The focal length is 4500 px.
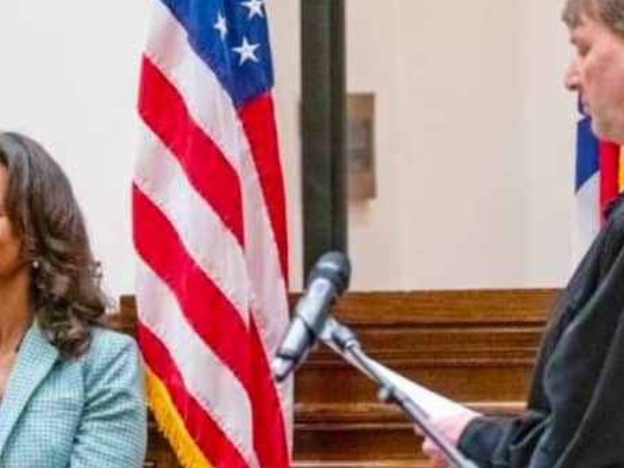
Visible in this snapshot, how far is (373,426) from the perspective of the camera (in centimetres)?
904

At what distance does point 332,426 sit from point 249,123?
664mm

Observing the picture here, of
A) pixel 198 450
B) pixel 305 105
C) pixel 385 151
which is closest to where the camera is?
pixel 198 450

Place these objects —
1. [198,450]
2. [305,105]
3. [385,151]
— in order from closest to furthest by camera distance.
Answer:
[198,450] < [305,105] < [385,151]

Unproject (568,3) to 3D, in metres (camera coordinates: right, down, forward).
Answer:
(0.37, -0.33, 6.55)

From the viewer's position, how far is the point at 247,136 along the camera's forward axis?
350 inches

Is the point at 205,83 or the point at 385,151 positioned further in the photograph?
the point at 385,151

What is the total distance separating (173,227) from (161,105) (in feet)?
0.87

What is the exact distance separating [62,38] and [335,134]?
0.91 meters

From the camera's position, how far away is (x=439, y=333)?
29.9 ft

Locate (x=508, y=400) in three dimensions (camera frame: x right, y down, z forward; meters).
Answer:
(0.39, 0.33, 9.01)

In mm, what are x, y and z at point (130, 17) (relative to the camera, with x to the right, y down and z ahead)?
(-393, -469, 9767)

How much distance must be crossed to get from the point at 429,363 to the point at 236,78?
0.73 m

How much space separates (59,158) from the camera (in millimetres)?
9743

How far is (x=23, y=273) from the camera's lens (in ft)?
24.8

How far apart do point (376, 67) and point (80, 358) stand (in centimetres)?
492

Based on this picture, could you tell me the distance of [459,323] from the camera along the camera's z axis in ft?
29.8

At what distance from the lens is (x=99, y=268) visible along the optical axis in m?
7.80

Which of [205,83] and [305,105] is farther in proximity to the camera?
[305,105]

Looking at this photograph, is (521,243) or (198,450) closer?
(198,450)

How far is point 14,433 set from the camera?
729cm

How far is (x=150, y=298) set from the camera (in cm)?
859

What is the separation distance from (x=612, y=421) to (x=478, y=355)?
116 inches
